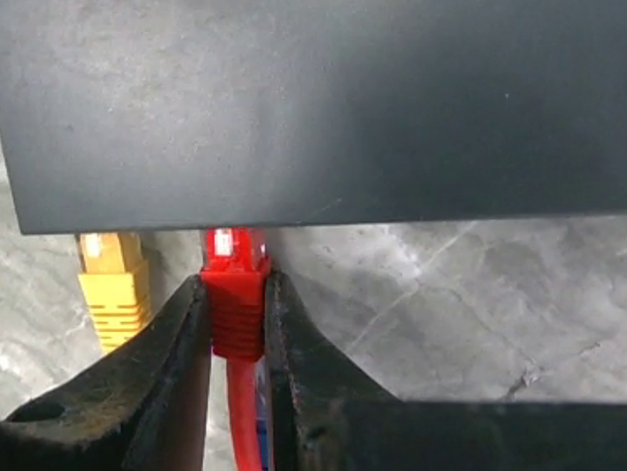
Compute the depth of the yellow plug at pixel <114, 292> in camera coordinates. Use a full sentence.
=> In this image, the depth of the yellow plug at pixel <114, 292> is roughly 14.0 cm.
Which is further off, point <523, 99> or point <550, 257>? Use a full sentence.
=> Comparing point <550, 257> and point <523, 99>, the more distant object is point <550, 257>.
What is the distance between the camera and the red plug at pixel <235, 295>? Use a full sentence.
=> The estimated depth of the red plug at pixel <235, 295> from the camera is 13.5 cm.
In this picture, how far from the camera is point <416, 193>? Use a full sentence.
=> In camera coordinates, point <416, 193> has a depth of 11.5 cm.
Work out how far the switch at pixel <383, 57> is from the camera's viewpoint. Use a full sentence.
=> The depth at the switch at pixel <383, 57> is 10.7 cm.
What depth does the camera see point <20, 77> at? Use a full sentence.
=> The camera sees point <20, 77> at a depth of 11.7 cm.
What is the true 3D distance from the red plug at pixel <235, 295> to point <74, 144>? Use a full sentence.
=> The real-world distance between the red plug at pixel <235, 295> and point <74, 144> is approximately 4.4 cm.
